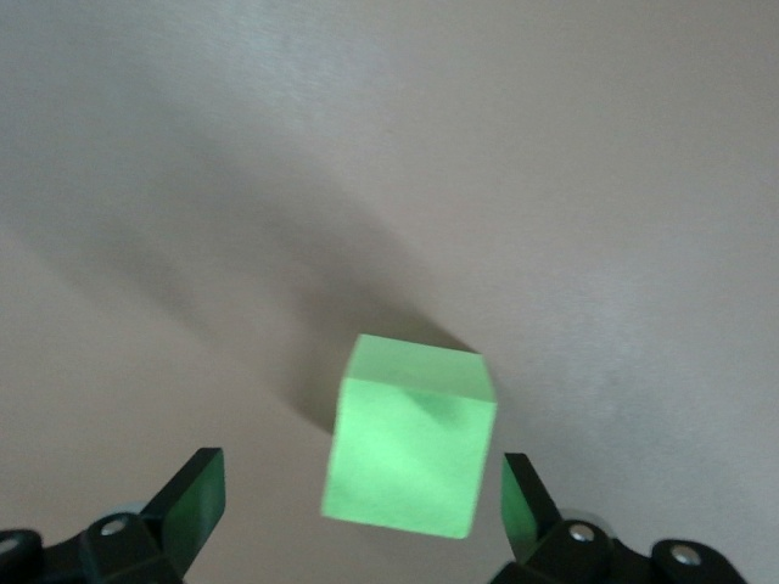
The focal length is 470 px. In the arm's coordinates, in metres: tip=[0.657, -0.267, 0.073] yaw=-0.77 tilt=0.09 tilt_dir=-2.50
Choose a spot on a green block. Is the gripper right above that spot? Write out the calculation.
Green block: at (407, 438)
Where the gripper would land: (365, 459)
Error right in the picture: about 0.016 m
Error up in the picture: about 0.008 m
Picture right, in the arm's axes = (cos(yaw), sin(yaw)) = (cos(-0.77), sin(-0.77)) = (0.718, -0.696)
Picture up, in the arm's axes = (-sin(yaw), cos(yaw)) = (0.696, 0.718)
Move = error right * picture right + error up * picture up = 0.016 * (0.718, -0.696) + 0.008 * (0.696, 0.718) = (0.017, -0.005) m
Goal = tip + move = (0.657, -0.267) + (0.017, -0.005) = (0.674, -0.272) m
Length of the move = sqrt(0.017^2 + (-0.005)^2) = 0.018 m
Lined up (within 0.02 m)? 0.018 < 0.02, so yes
